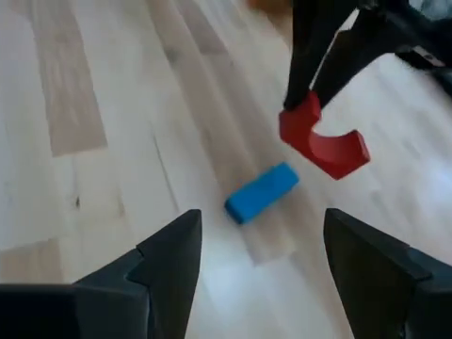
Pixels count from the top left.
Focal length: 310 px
[request] Who's farther from the camera here, the blue block at [273, 184] or the red arched block at [338, 153]?
[reply] Given the blue block at [273, 184] and the red arched block at [338, 153], the farther one from the lens is the blue block.
